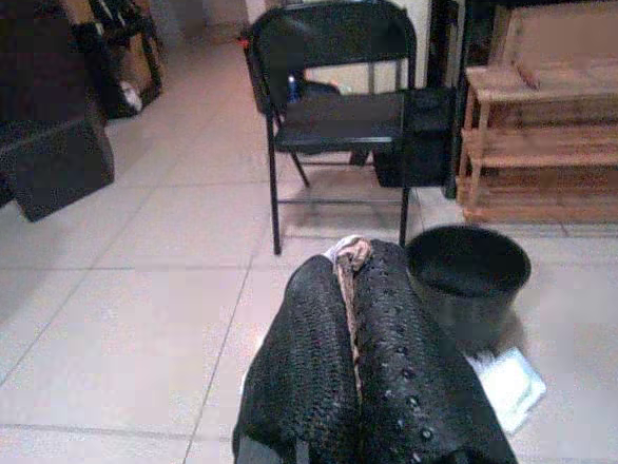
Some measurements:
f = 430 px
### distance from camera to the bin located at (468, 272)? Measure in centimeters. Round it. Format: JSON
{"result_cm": 97}

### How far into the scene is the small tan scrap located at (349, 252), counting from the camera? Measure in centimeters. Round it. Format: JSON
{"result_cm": 9}

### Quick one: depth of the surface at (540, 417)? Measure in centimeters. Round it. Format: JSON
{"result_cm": 82}

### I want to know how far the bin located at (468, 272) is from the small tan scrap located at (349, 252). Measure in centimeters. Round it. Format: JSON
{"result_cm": 95}

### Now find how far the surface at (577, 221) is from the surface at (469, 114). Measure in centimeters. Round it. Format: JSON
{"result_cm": 45}

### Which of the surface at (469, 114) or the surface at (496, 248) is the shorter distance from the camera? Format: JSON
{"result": "surface at (496, 248)"}

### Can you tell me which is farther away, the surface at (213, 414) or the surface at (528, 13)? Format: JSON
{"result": "surface at (528, 13)"}

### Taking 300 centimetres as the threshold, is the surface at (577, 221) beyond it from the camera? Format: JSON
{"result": false}

